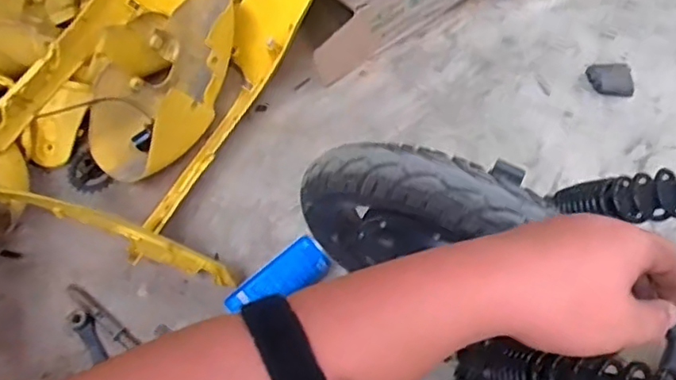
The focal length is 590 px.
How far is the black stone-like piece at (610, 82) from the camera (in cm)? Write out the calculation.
Endpoints: (587, 80), (633, 80)
Actual size ≈ 8.0 cm
Size in the image = 633 − 587 = 46 px
Distance from the camera = focal length × actual size / size in the image = 590 × 8.0 / 46 = 102.6 cm
